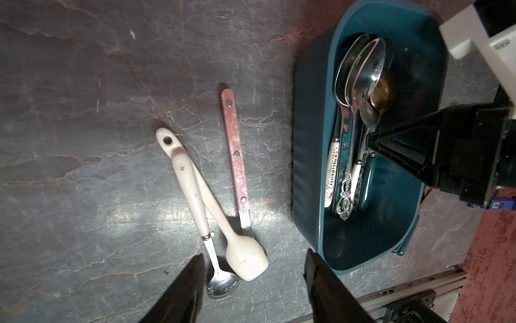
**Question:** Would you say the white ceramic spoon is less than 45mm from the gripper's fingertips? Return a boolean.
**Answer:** False

